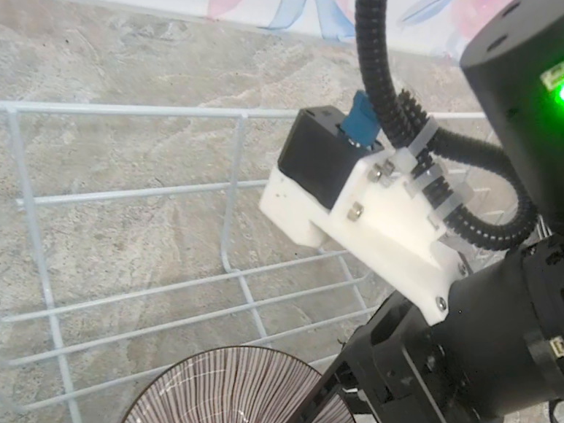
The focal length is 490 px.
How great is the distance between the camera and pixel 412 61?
0.650m

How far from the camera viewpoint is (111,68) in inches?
18.66

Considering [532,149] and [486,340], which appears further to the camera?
[486,340]

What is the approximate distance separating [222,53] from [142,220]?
8.32 inches

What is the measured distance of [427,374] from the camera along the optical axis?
0.164 m

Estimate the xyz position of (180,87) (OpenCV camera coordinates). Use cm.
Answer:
(-8.2, -9.7, 48.6)

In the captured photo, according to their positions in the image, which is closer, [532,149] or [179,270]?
[532,149]

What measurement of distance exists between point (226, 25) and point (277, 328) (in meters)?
0.336

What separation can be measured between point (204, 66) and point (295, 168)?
1.098 ft

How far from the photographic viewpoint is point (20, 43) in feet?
1.514

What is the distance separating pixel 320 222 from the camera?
0.655 feet

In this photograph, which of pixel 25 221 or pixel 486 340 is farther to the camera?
pixel 25 221

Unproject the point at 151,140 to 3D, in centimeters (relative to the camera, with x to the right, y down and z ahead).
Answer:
(-9.8, -4.8, 43.7)

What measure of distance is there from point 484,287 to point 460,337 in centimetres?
2.0

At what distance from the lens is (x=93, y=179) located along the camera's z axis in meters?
0.399

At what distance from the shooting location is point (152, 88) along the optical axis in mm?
473

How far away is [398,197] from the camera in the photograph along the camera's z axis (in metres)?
0.188
